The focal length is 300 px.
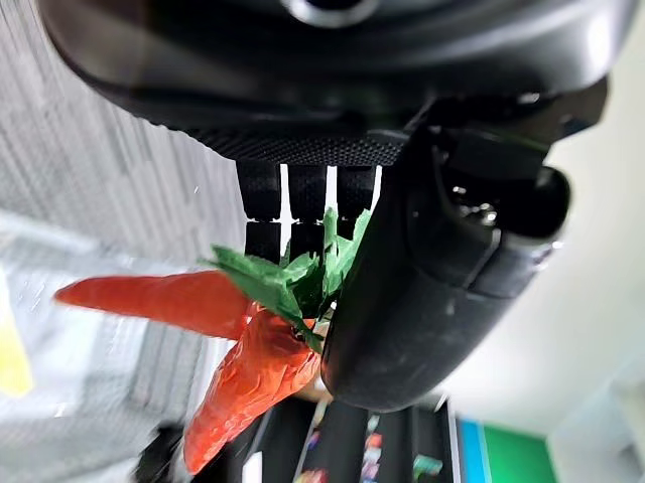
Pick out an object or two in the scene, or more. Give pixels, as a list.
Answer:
- orange root (248, 378)

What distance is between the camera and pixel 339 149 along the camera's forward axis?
0.229 feet

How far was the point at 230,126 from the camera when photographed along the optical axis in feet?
0.19

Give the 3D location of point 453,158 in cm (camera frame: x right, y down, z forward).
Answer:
(2.0, -1.7, 5.3)

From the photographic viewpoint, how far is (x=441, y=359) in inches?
2.67

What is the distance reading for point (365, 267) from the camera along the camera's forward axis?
0.07 metres

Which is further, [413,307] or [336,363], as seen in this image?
[336,363]

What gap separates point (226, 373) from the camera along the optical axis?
0.13 meters

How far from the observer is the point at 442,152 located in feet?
0.17

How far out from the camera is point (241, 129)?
60 mm

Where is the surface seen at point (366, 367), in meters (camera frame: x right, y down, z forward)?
(0.007, 0.028, 0.075)

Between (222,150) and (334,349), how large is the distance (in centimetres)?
5.8

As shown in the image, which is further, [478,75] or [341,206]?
[341,206]

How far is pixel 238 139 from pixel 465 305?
0.06 meters

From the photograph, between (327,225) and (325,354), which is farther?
(327,225)

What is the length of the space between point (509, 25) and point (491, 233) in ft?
0.10

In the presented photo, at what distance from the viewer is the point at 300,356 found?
0.11m
